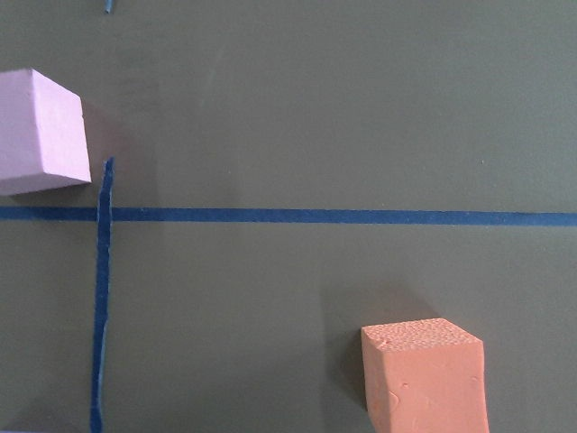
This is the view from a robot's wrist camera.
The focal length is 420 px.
The distance from the camera to point column 15, row 156 is 23.7 cm.
The depth at point column 196, row 245 is 29.7 cm.
The range from the camera to point column 423, row 199 is 30.2 cm.
The segment joining point column 423, row 199 and point column 196, row 245 has a length of 16.6 cm.
From point column 554, row 303 to point column 60, row 143 it is 35.5 cm.
Point column 554, row 303 appears at a camera distance of 30.4 cm.
The z-distance from the camera to point column 60, row 143 is 26.0 cm.
Going straight from point column 15, row 156 to point column 126, row 22 covers 12.8 cm.
